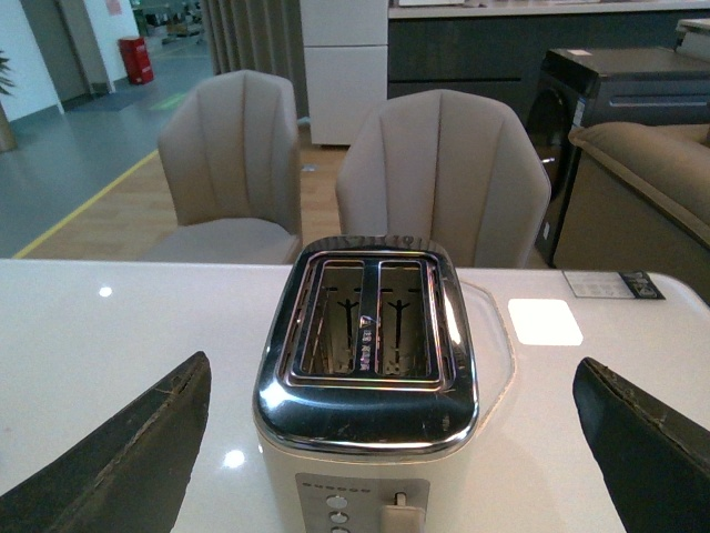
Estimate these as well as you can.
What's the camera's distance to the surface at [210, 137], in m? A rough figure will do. About 1.38 m from the camera.
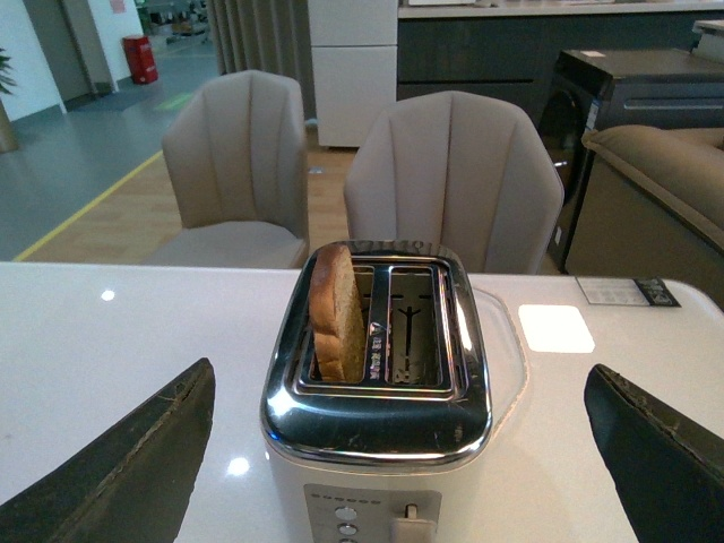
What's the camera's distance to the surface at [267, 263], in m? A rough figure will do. About 1.32 m from the camera.
